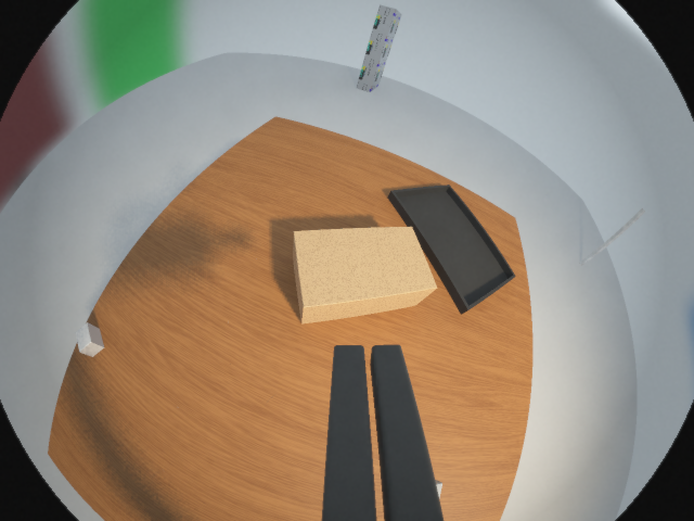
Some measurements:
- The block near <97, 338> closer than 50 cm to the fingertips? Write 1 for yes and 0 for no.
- 1
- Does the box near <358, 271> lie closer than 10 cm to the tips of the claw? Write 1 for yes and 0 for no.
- 0
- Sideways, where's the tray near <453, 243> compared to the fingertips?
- Right 18.3 cm
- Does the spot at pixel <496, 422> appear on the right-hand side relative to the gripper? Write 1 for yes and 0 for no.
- 1
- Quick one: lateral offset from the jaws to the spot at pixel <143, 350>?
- Left 26.5 cm
